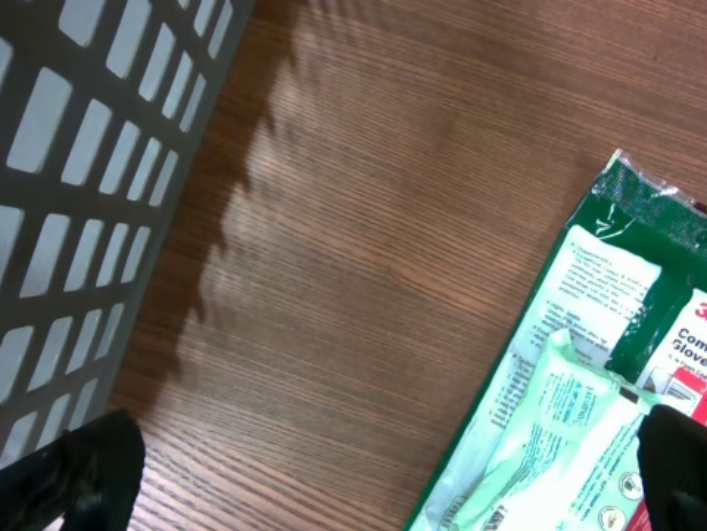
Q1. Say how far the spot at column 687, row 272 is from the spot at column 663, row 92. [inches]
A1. 4.1 in

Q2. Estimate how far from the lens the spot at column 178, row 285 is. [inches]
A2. 10.8 in

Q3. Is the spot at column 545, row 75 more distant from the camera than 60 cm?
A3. nope

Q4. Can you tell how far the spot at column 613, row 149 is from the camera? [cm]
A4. 25.7 cm

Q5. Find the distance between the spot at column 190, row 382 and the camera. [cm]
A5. 27.3 cm

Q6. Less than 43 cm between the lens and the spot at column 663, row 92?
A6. yep

